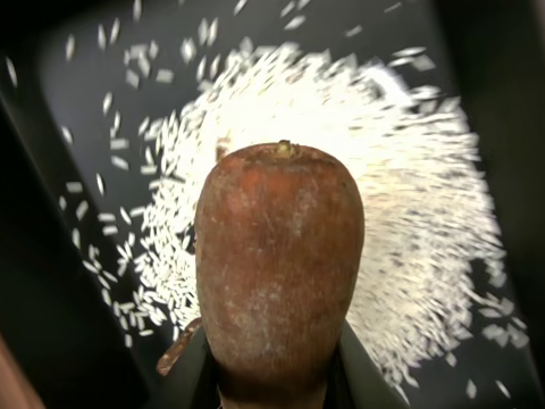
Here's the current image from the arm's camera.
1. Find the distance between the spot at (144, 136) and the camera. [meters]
That's 0.144 m.
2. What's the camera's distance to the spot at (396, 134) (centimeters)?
It's 14.1 cm away.
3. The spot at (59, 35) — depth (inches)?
The spot at (59, 35) sits about 5.5 in away.
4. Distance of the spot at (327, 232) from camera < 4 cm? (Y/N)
N
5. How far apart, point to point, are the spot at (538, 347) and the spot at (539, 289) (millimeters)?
About 27 mm, straight-line.
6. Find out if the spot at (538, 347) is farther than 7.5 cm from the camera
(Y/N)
Y
